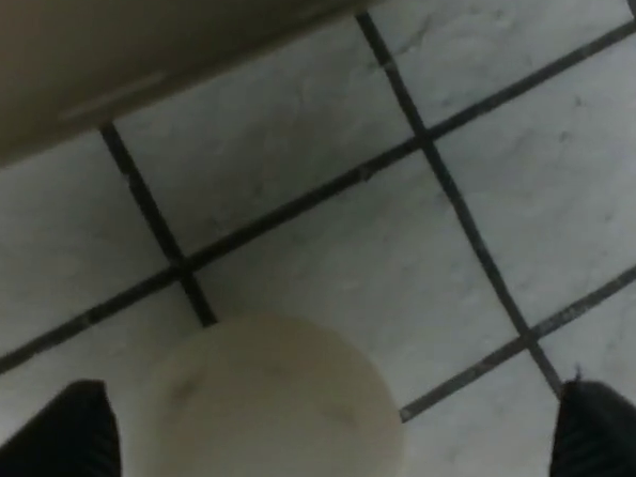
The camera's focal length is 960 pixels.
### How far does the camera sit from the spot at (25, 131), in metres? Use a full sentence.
The spot at (25, 131) lies at roughly 0.070 metres from the camera.

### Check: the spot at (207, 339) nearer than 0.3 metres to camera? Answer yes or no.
Yes.

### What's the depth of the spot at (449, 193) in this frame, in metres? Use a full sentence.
The camera sees the spot at (449, 193) at a depth of 0.170 metres.

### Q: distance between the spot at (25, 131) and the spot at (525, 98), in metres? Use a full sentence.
The straight-line distance between the spot at (25, 131) and the spot at (525, 98) is 0.122 metres.

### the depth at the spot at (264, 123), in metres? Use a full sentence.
The distance between the lens and the spot at (264, 123) is 0.163 metres.

